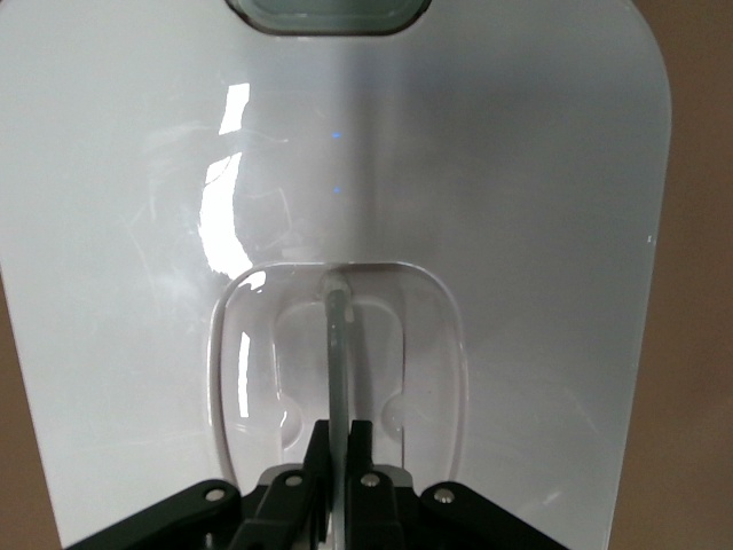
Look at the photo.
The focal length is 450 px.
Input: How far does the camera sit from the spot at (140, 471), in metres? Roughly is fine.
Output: About 0.23 m.
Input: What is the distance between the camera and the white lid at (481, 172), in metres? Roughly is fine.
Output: About 0.20 m.
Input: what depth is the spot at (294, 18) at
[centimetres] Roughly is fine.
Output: About 18 cm.
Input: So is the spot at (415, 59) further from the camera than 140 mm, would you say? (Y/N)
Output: Y.
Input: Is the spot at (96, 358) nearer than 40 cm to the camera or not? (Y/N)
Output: Y.
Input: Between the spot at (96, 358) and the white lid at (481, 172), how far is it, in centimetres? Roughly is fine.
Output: About 21 cm.
